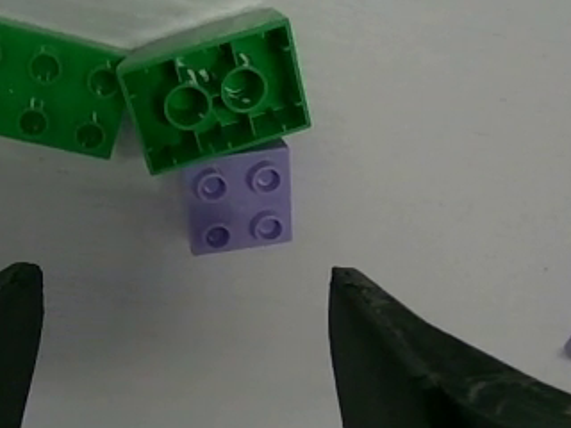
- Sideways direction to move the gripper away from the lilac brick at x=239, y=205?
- left
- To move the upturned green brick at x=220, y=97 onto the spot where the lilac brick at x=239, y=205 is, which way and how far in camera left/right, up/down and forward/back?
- 0.2 in right, 1.2 in down, 0.5 in forward
